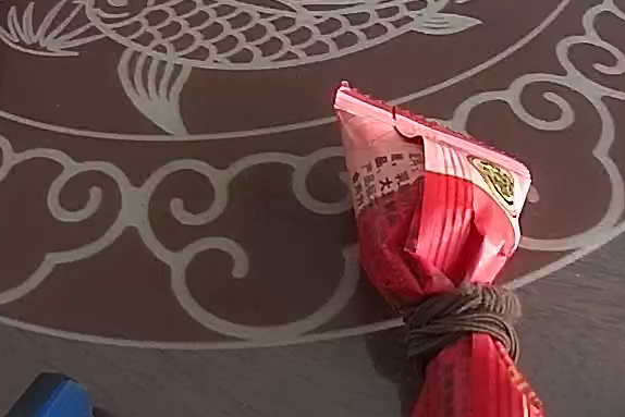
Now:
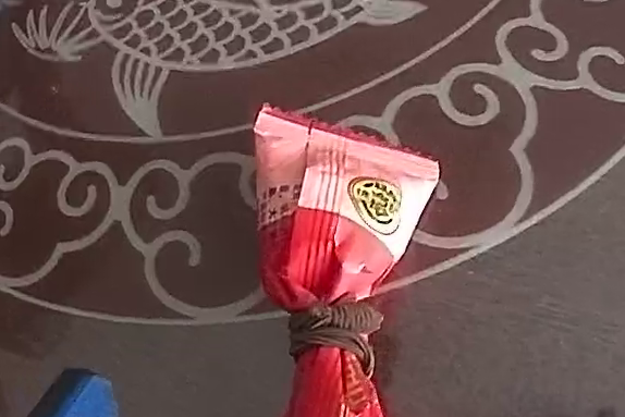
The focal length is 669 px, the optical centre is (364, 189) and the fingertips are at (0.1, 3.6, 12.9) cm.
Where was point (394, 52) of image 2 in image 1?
[455, 60]
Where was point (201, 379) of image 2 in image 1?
[261, 405]
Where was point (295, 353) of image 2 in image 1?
[425, 353]
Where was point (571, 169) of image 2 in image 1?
out of view
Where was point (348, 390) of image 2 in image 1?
[517, 383]
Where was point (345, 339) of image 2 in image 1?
[497, 326]
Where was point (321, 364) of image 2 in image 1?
[479, 353]
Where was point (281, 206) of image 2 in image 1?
[397, 175]
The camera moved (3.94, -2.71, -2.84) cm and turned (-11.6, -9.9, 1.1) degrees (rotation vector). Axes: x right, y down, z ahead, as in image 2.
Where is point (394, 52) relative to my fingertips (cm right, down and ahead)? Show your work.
In image 1: (455, 60)
Lens distortion: small
With the camera's turn undone = (455, 60) rotated by (11.6, 9.9, -1.1) degrees = (583, -101)
Shift in x = 583 - 394 = 189 px
Pixels from centre = 583 - 364 = 219 px
Depth = (focal length * move right - pixels from centre * move ahead) / shift = (669 * 3.94 - 219 * (-2.84)) / 189 = (2635.86 - (-621.96)) / 189 = 3257.82 / 189 = 17.2 cm
Right of the camera = (x - centre x) * depth / focal length = (394 - 364) * 17.2 / 669 = 0.8 cm
Down from the camera = (y - centre y) * depth / focal length = (52 - 189) * 17.2 / 669 = -3.5 cm
From the fingertips = (right, down, depth) - fingertips = (0.8, -3.5, 17.2) - (0.1, 3.6, 12.9) = (0.7, -7.1, 4.3) cm
Between the fingers? no
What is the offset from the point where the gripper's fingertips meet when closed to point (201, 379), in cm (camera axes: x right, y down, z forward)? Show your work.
In image 1: (261, 405)
Lens distortion: small
With the camera's turn undone = (261, 405) rotated by (11.6, 9.9, -1.1) degrees = (382, 262)
Shift in x = 382 - 201 = 181 px
Pixels from centre = 382 - 364 = 18 px
Depth = (focal length * move right - pixels from centre * move ahead) / shift = (669 * 3.94 - 18 * (-2.84)) / 181 = (2635.86 - (-51.12)) / 181 = 2686.98 / 181 = 14.8 cm
Right of the camera ≈ -3.8 cm
Down from the camera ≈ 4.4 cm
From the fingertips = (right, down, depth) - fingertips = (-3.8, 4.4, 14.8) - (0.1, 3.6, 12.9) = (-3.9, 0.8, 1.9) cm
Between the fingers? no
